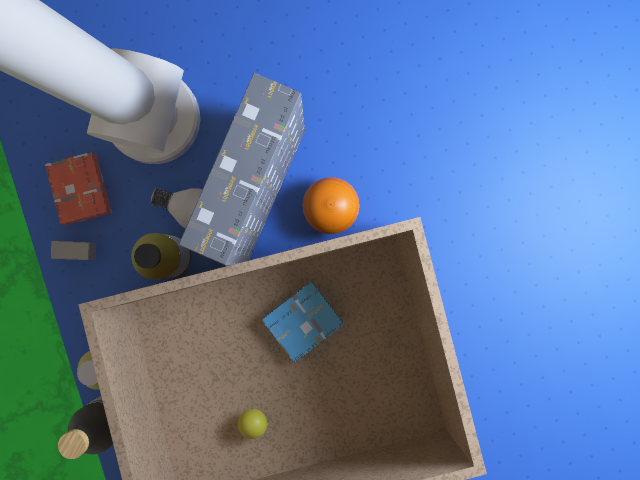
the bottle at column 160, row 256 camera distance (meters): 1.07
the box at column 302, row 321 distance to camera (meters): 1.20
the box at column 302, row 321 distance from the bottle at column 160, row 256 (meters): 0.23
